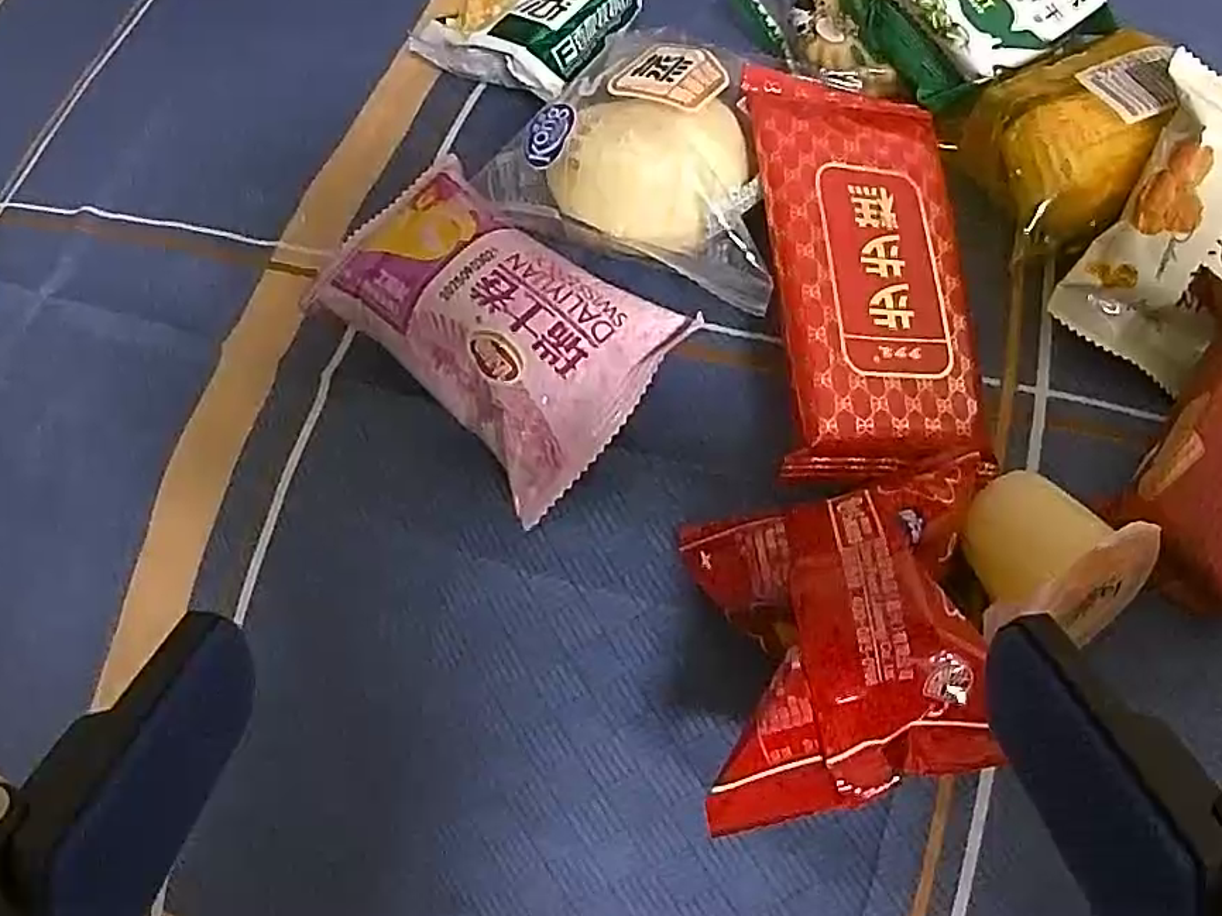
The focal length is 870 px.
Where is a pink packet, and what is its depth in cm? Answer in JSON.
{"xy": [542, 354], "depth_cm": 20.5}
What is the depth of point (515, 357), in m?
0.205
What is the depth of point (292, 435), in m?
0.246
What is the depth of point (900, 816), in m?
0.172
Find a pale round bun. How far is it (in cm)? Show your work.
Pixel: (644, 170)
Opposite edges: (548, 173), (748, 176)
Span in the image = sqrt((748 - 548)^2 + (176 - 173)^2) = 200 px
Real span ≈ 5.1 cm
Depth = focal length * real span / span in the image = 870 * 5.1 / 200 = 22.2 cm
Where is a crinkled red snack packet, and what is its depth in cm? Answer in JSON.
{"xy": [855, 177], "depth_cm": 22.2}
